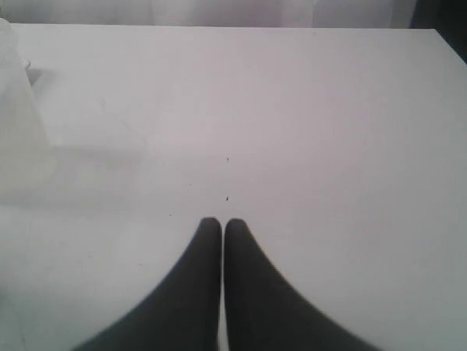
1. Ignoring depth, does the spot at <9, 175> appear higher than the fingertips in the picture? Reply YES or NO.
YES
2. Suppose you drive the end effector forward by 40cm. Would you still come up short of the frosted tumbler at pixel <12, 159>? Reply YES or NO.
NO
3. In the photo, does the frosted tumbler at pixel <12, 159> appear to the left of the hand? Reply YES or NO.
YES
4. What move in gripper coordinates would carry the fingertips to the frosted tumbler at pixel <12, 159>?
left by 17.1cm / down by 4.3cm / forward by 20.3cm
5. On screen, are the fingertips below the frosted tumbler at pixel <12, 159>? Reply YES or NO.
YES
